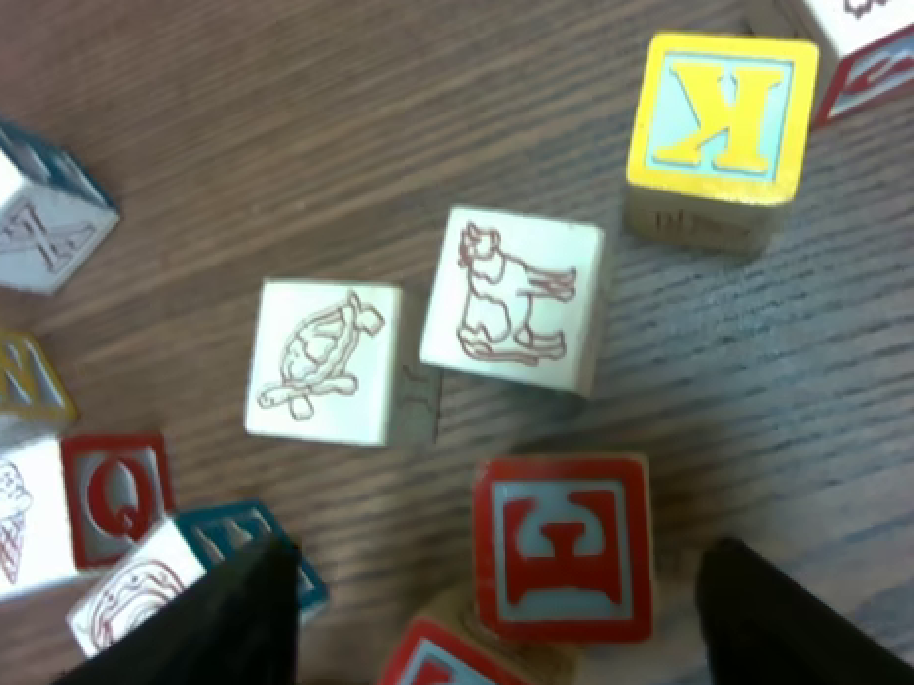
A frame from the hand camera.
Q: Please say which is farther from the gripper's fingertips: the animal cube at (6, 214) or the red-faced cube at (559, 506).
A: the animal cube
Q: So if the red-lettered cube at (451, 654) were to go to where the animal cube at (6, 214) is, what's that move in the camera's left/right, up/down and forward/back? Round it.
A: left: 4 inches / up: 3 inches / forward: 2 inches
